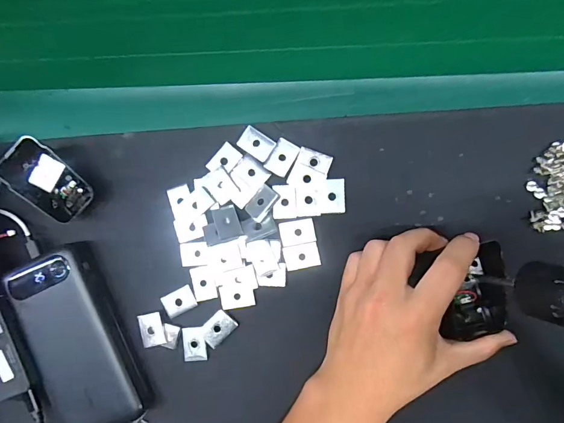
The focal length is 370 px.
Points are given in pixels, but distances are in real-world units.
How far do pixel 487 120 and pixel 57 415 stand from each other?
43.2cm

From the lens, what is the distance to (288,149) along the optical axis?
307mm

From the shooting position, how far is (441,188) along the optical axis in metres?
0.299

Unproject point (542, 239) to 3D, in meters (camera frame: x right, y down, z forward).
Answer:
(0.202, 0.022, 0.289)

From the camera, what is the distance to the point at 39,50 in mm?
357

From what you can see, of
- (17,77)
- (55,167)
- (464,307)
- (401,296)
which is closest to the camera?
(401,296)

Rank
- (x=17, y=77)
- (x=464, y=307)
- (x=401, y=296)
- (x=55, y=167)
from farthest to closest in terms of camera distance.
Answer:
1. (x=17, y=77)
2. (x=55, y=167)
3. (x=464, y=307)
4. (x=401, y=296)

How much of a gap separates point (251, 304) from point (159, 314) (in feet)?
0.264

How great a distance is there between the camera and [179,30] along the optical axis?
35.9 cm

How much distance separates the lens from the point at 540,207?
0.289m

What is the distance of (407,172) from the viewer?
0.303 meters

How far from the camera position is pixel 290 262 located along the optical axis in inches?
12.06

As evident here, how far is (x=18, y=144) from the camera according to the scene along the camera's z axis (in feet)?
0.974

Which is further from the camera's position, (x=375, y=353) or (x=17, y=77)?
(x=17, y=77)

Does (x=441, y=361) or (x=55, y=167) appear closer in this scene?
(x=441, y=361)

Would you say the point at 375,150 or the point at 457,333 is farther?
the point at 375,150

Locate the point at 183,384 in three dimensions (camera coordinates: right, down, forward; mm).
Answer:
(-85, 148, 320)

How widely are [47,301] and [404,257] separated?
289 millimetres

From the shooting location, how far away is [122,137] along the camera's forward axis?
327 mm

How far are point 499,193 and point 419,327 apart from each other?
13.5cm

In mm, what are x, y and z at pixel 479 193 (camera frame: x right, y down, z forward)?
(157, -15, 296)

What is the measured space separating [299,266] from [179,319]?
0.112 m

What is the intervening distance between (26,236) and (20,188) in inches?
1.76
